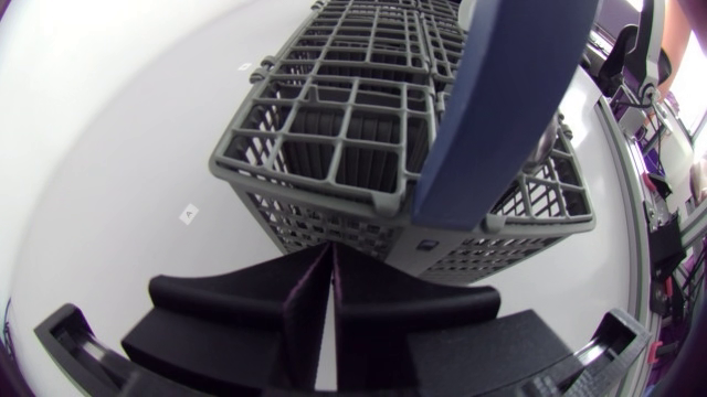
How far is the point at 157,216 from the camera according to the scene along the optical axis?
192 mm

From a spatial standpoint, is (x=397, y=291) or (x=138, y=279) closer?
(x=397, y=291)

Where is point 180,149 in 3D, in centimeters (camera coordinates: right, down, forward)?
(-18.1, -3.4, 23.6)

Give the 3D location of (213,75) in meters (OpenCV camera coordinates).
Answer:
(-0.193, -0.156, 0.315)

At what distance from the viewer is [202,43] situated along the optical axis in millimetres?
390

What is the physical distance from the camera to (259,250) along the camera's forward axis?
179 mm

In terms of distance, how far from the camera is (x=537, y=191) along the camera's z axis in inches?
8.09

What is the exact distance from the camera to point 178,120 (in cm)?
26.3

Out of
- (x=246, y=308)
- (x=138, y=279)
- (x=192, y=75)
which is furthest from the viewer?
(x=192, y=75)

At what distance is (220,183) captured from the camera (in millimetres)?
212

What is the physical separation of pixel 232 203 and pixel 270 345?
0.186 meters

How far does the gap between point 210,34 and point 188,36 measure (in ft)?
0.253

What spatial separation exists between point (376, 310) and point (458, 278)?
134 mm

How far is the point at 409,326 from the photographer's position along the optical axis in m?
0.038

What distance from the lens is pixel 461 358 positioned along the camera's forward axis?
3.1cm

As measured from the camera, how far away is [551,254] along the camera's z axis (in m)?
0.168

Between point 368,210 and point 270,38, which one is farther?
point 270,38

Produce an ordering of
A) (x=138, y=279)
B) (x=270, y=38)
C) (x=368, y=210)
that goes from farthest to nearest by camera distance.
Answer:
(x=270, y=38) > (x=138, y=279) > (x=368, y=210)

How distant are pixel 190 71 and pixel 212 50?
0.068 metres

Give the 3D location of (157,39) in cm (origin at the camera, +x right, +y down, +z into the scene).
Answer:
(-39.5, -30.0, 35.9)

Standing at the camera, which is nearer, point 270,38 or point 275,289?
point 275,289

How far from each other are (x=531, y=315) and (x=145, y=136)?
38.1cm

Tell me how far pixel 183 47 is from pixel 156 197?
379 millimetres
